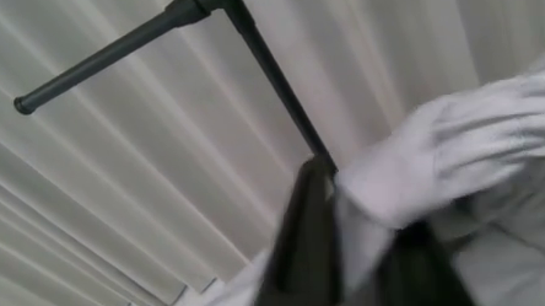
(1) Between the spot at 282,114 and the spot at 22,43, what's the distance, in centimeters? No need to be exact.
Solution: 73
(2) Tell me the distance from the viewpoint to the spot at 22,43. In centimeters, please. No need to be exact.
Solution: 115
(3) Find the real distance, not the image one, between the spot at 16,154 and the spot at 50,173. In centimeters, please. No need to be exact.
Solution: 11
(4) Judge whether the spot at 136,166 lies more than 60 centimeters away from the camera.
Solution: Yes
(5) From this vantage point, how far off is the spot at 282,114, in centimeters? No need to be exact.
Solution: 125
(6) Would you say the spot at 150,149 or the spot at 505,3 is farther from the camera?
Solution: spot at 150,149
